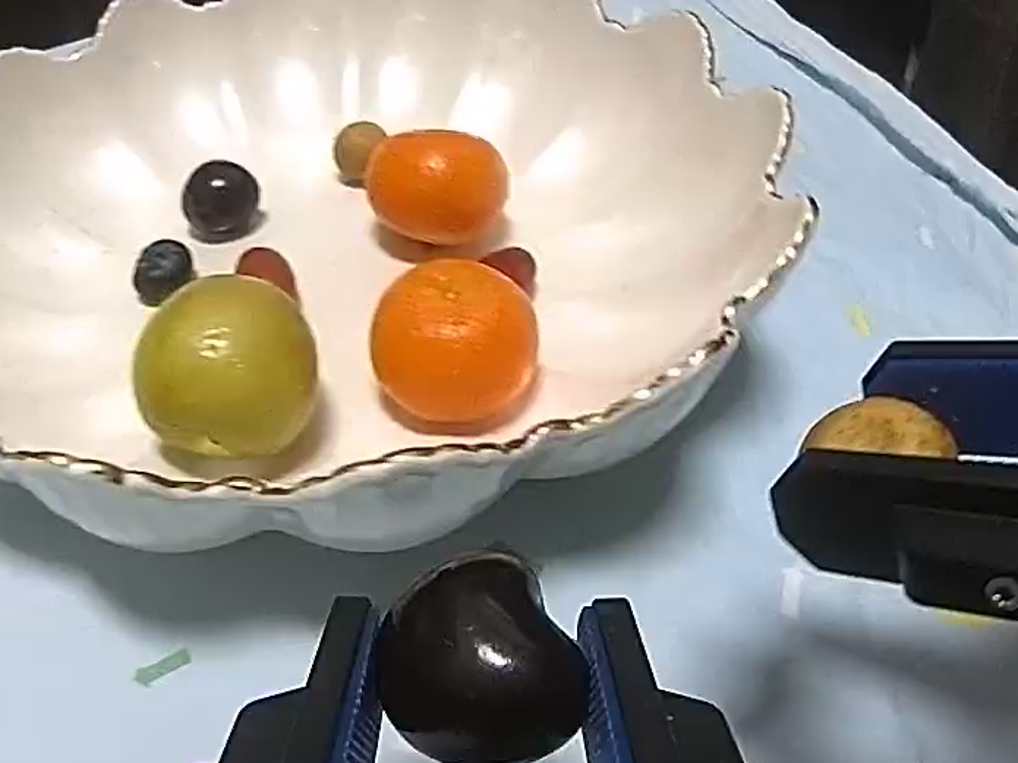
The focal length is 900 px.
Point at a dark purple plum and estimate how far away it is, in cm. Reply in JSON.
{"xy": [484, 683], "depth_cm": 10.6}
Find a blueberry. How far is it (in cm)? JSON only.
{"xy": [161, 268], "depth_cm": 27.4}
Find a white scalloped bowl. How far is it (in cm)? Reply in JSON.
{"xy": [22, 163], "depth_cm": 28.6}
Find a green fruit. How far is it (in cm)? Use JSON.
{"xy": [227, 368], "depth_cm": 20.5}
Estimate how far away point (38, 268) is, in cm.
27.8
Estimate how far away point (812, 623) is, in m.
0.204
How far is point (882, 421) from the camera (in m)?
0.124
